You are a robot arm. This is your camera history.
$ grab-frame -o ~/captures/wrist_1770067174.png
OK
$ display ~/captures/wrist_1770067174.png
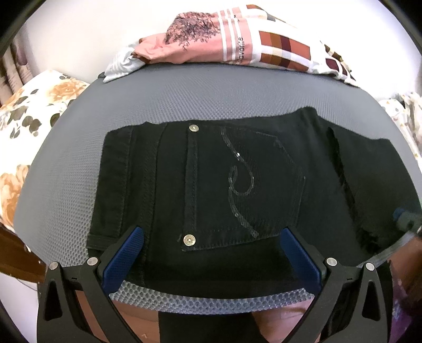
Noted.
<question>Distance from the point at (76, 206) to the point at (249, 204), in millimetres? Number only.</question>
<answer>222</answer>
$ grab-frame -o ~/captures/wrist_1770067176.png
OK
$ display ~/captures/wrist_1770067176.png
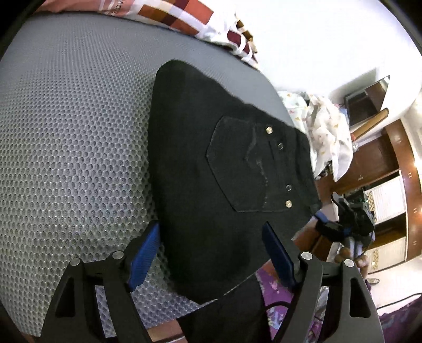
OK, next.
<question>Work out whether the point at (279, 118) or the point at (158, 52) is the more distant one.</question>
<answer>point at (279, 118)</answer>
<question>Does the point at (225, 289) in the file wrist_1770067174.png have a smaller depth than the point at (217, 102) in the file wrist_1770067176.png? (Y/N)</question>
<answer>Y</answer>
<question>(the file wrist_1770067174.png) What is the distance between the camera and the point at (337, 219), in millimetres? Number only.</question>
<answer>134</answer>
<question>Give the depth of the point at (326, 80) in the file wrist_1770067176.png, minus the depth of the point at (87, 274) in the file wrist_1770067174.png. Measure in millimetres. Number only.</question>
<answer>669</answer>
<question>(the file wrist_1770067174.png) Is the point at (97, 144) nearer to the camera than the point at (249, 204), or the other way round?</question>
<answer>point at (249, 204)</answer>
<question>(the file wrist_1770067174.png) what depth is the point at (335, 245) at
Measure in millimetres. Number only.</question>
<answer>121</answer>
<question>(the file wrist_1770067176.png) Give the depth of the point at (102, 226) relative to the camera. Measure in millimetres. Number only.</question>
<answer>101</answer>
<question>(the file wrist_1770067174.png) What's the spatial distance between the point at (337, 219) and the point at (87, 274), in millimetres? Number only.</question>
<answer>215</answer>
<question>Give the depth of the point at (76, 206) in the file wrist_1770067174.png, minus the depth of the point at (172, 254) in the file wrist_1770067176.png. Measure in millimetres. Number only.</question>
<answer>56</answer>
